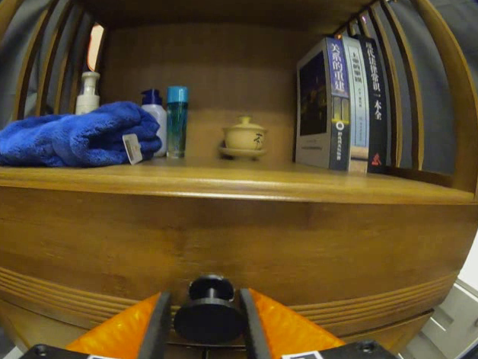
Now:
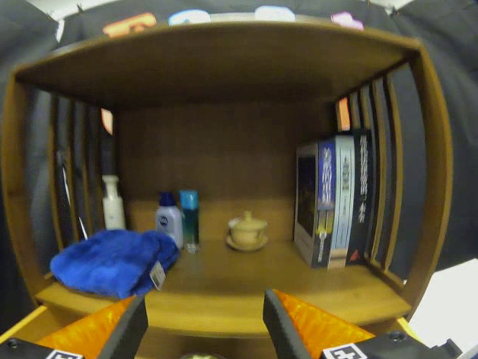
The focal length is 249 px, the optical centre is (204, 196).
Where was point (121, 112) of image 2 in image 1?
[113, 28]
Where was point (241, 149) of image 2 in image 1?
[237, 63]
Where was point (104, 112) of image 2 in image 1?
[97, 25]
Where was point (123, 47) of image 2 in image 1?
out of view
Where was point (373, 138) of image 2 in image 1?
[378, 47]
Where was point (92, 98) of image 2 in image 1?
[91, 5]
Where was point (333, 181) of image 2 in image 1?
[344, 71]
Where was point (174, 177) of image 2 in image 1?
[161, 88]
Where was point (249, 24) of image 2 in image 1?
out of view
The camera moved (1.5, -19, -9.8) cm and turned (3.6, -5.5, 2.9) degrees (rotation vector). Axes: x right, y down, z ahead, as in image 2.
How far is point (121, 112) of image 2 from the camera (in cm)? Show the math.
Match in image 1: (113, 28)
Lens distortion: too large to triangulate
Depth ~ 62.2 cm
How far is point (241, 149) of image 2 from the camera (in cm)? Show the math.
Match in image 1: (237, 63)
Lens distortion: too large to triangulate
Depth ~ 60.3 cm
